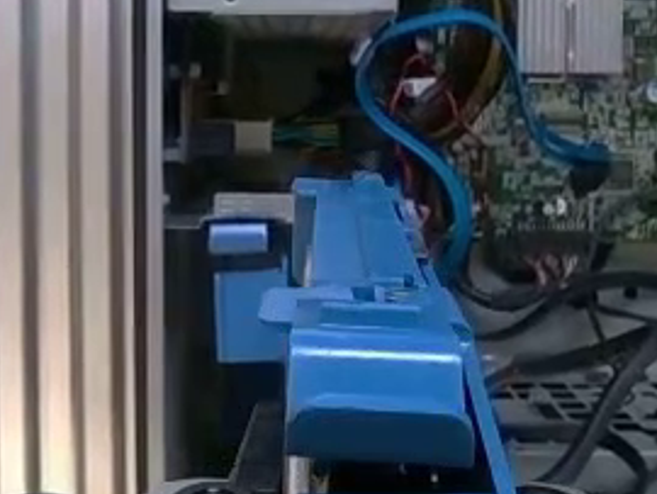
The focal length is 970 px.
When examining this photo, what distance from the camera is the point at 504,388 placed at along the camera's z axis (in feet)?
1.337

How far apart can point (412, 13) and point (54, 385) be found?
0.737ft

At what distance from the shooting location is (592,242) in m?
0.414

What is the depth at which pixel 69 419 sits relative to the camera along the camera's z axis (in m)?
0.432

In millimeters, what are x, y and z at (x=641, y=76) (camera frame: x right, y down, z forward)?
(131, -72, 406)

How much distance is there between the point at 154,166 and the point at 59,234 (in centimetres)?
18.1

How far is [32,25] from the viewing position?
16.18 inches

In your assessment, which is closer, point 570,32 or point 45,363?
point 570,32

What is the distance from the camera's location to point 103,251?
16.72 inches

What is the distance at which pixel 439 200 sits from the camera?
0.349 metres

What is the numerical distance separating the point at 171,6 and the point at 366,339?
0.163 meters

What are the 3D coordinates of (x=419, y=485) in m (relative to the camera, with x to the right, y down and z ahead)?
(0.011, 0.028, 0.117)

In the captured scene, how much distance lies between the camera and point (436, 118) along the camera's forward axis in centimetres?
35.6

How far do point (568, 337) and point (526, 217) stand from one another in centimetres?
5.7

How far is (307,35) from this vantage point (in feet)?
1.063

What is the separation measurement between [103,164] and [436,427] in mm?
334

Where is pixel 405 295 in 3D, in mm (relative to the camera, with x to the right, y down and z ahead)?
(11, 7, 146)

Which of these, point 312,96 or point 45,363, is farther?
point 45,363

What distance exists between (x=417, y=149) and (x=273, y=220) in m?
0.060

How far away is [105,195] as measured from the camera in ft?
1.384
